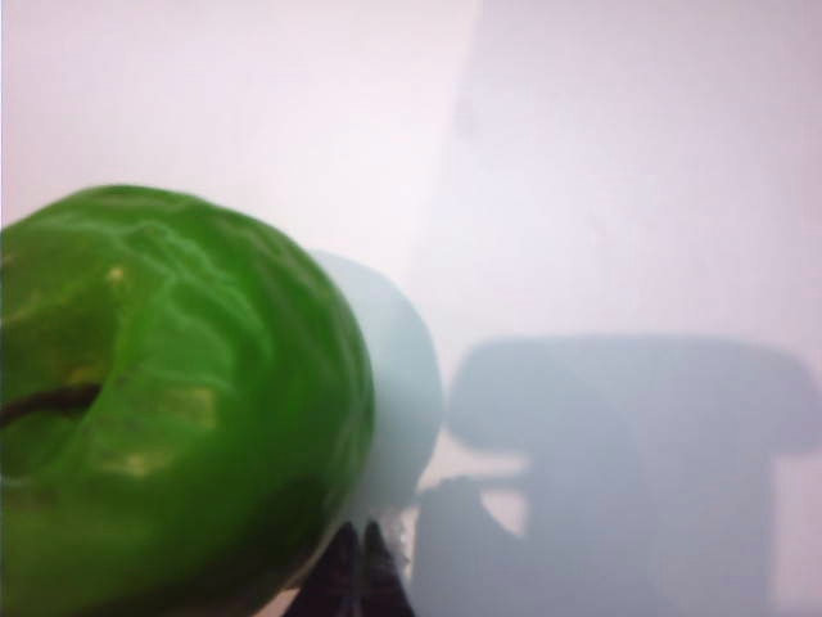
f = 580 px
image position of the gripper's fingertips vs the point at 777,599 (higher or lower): higher
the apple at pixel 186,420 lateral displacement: 0.023 m to the left
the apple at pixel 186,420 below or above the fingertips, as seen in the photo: above
